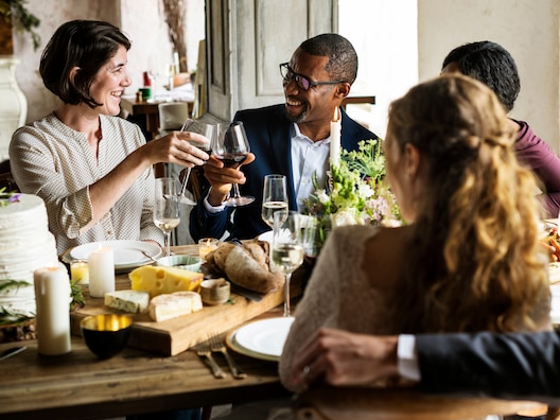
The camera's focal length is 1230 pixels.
Which is physically bigger? the white pillar candle at column 52, row 310 or the wine glass at column 287, row 248
The wine glass.
How long would the stacked plate at column 121, row 252 be if I held it up to a ruler?
0.7 feet.
How wide is the glass of red wine at column 235, row 159 where the fingers would close on it?
0.2 feet.
whats closer to the camera the stacked plate at column 121, row 252 or the wine glass at column 287, row 248
The wine glass.
How long is the glass of red wine at column 235, row 159 physically?
0.7 feet.
